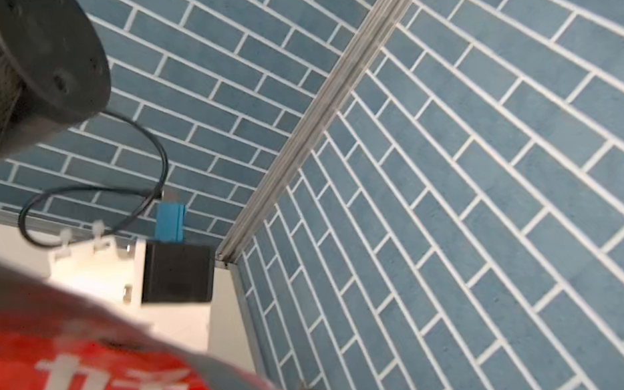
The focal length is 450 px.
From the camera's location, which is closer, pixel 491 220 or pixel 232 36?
pixel 491 220

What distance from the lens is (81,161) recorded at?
0.670 meters

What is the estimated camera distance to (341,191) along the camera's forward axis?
72.2 centimetres

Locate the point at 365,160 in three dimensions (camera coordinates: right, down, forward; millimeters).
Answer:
(80, -51, 694)

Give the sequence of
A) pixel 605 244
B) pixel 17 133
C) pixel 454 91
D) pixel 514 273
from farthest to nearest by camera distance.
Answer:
pixel 454 91 → pixel 514 273 → pixel 605 244 → pixel 17 133

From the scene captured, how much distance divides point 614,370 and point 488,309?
11.8 centimetres

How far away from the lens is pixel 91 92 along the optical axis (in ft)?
0.512

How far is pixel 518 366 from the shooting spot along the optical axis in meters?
0.474

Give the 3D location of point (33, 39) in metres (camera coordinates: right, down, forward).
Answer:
(-0.092, -0.048, 0.138)

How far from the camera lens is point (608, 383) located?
41.7 cm

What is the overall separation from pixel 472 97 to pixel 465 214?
5.51 inches

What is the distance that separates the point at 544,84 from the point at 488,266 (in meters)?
0.197

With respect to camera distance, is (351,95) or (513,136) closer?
(513,136)

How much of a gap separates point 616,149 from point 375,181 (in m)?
0.299

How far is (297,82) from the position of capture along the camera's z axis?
2.393ft

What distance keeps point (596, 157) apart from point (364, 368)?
0.360 metres

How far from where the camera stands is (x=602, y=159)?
452 millimetres

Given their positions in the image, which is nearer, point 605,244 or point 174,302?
point 174,302

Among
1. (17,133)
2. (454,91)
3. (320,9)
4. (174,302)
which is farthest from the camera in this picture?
(320,9)

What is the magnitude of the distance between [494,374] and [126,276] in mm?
423

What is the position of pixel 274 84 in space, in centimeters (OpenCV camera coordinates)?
(-6.1, -16.8, 71.5)

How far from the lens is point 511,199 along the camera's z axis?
20.17 inches

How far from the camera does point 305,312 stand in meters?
0.723
